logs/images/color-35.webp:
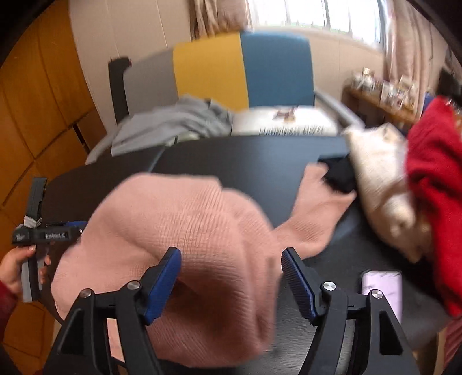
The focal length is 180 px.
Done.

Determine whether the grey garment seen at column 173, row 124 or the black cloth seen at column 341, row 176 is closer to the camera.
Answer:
The black cloth.
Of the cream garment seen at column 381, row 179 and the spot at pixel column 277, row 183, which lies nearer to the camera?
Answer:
The cream garment seen at column 381, row 179.
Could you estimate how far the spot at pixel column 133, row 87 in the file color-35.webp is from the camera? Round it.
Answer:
83 centimeters.
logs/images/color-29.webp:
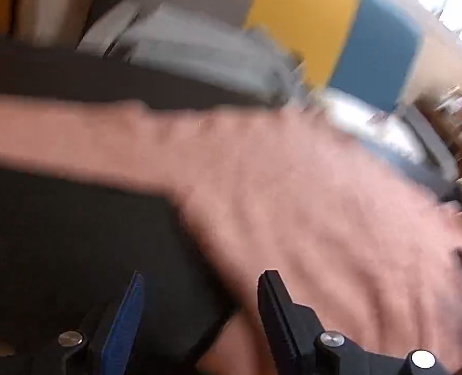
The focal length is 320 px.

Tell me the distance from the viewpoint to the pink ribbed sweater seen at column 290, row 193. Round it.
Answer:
43 centimeters.
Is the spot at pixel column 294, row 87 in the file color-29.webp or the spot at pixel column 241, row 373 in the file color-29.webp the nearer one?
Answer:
The spot at pixel column 241, row 373 in the file color-29.webp.
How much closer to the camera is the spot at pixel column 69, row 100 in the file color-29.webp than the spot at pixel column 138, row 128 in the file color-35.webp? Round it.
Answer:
36 centimeters.
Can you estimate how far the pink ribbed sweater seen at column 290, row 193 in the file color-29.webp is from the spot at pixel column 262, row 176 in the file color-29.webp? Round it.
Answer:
5 centimeters.
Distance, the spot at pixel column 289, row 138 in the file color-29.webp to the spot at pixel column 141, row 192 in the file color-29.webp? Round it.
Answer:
30 centimeters.
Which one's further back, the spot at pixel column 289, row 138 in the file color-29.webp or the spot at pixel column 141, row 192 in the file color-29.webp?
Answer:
The spot at pixel column 289, row 138 in the file color-29.webp.
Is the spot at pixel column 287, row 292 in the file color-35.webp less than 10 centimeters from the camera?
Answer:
Nope.
